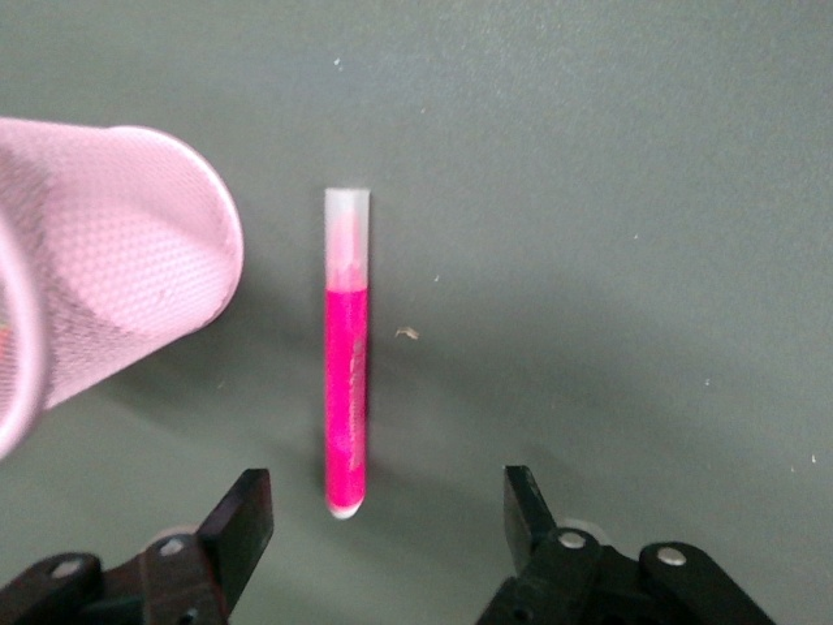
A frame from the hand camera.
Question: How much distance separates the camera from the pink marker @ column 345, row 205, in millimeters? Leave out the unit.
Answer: 176

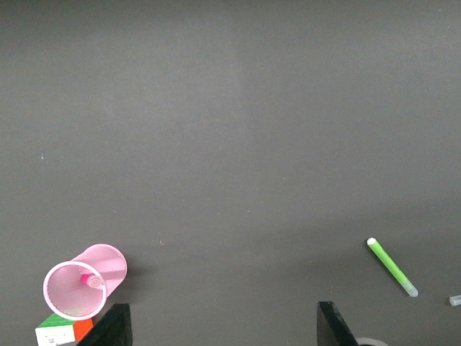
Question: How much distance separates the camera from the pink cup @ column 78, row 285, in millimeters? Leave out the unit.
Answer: 514

